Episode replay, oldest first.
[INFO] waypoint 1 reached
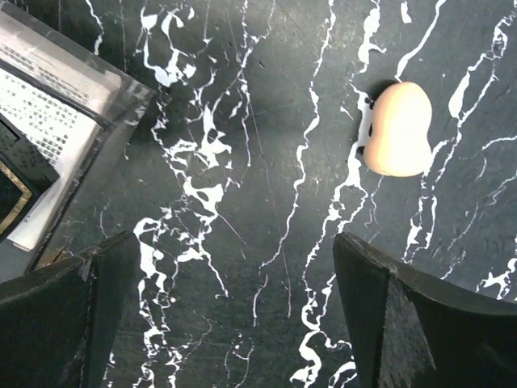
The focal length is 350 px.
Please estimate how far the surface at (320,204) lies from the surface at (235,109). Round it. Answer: 9 centimeters
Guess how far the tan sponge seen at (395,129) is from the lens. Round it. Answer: 20 centimeters
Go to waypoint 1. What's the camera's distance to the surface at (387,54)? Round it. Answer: 21 centimeters
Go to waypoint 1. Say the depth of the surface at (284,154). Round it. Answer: 23 centimeters
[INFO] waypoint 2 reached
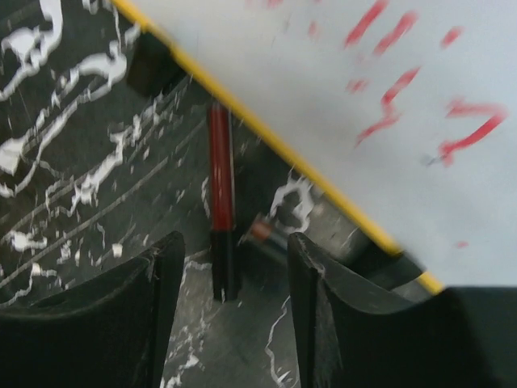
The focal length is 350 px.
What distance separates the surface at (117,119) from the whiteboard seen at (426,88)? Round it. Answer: 15 centimeters
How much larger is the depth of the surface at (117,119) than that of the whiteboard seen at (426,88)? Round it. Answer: 8 centimeters
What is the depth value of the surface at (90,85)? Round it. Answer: 19 centimeters
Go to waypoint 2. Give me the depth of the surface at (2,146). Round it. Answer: 19 centimeters
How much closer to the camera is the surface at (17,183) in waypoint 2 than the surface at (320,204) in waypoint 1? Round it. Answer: 6 centimeters
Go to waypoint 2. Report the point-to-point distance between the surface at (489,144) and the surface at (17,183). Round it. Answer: 23 centimeters
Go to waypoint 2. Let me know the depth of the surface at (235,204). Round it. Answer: 19 centimeters
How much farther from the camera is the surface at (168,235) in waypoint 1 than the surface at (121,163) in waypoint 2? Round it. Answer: 6 centimeters
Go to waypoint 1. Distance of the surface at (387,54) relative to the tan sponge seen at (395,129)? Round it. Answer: 5 centimeters
